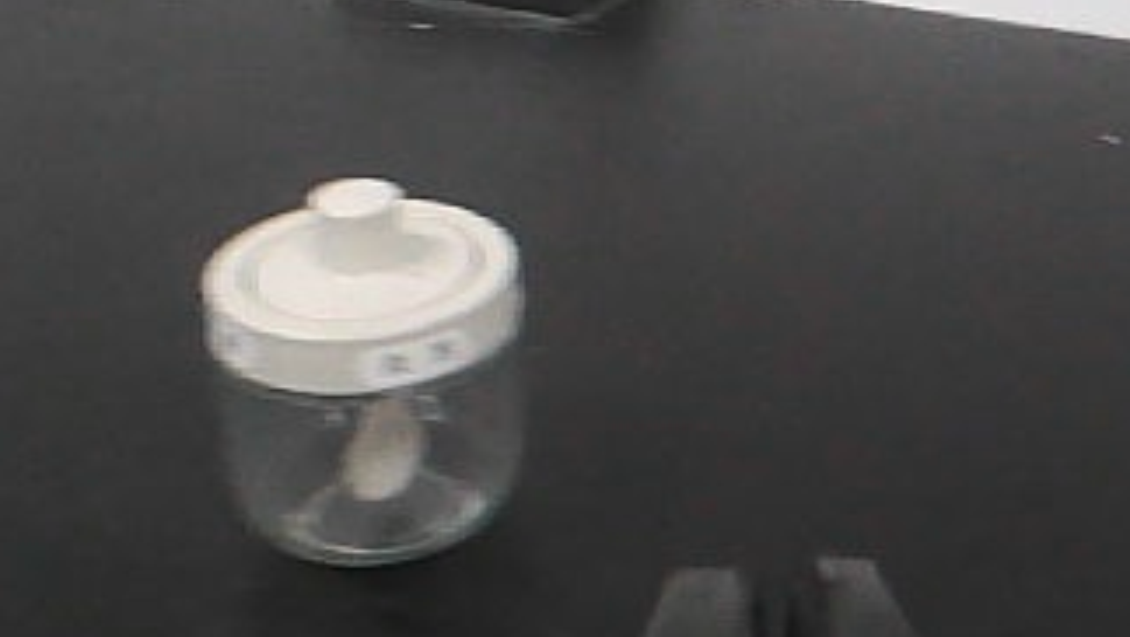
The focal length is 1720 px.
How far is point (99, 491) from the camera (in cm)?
50.4
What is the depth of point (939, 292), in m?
0.618
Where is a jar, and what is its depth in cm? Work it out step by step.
Pixel: (365, 309)
Endpoints: (358, 179), (369, 561)
Size in the image = √((369 - 358)² + (561 - 179)²) = 382 px
Actual size ≈ 10.2 cm
Depth = focal length × actual size / size in the image = 1720 × 10.2 / 382 = 45.9 cm
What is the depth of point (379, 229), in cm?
44.8
